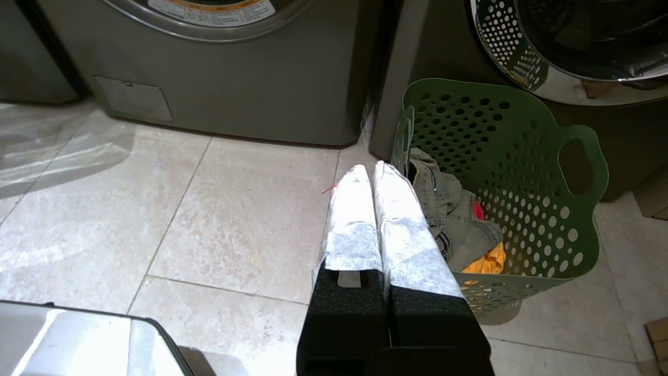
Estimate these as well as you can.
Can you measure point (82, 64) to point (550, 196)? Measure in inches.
40.1 inches

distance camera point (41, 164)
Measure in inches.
34.5 inches

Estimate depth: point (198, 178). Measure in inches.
34.9 inches

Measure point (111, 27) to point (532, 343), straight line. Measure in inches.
42.4 inches

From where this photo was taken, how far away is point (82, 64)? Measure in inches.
32.3 inches

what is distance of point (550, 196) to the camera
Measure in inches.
23.6 inches

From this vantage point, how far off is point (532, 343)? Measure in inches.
28.2 inches

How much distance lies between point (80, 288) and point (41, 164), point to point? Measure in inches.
14.4 inches

